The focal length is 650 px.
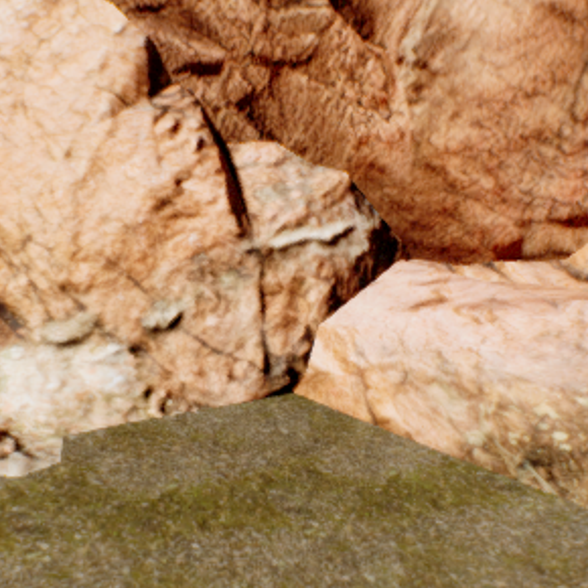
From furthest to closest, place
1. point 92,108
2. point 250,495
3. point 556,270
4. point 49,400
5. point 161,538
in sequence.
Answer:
point 556,270 → point 92,108 → point 49,400 → point 250,495 → point 161,538

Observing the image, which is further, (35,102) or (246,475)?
(35,102)

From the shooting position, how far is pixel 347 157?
12039 millimetres

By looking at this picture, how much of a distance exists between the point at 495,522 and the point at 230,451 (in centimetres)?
351

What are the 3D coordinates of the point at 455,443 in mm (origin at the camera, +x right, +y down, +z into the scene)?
(2314, 2182, 9297)

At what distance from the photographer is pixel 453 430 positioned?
9318 mm

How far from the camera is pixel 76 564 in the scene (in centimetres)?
624

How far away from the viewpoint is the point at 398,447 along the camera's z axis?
9.40m

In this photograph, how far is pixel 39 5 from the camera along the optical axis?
1154 cm

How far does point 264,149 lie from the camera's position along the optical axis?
12.2 metres

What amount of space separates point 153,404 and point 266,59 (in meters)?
6.19

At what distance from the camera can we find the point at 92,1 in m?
11.6

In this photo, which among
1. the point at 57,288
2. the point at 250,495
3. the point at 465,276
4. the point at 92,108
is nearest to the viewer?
the point at 250,495

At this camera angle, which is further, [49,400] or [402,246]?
[402,246]

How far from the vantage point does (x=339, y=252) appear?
11.3m

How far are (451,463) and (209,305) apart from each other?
4311 mm

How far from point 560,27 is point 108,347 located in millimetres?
8851

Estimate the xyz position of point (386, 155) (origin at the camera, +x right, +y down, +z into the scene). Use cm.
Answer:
(163, -243, 1190)

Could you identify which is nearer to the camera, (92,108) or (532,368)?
(532,368)

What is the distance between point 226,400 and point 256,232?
2.81 m

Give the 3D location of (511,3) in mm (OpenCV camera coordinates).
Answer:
(3466, -4598, 10896)

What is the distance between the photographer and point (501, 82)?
11.2 m

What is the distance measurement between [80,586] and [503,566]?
178 inches
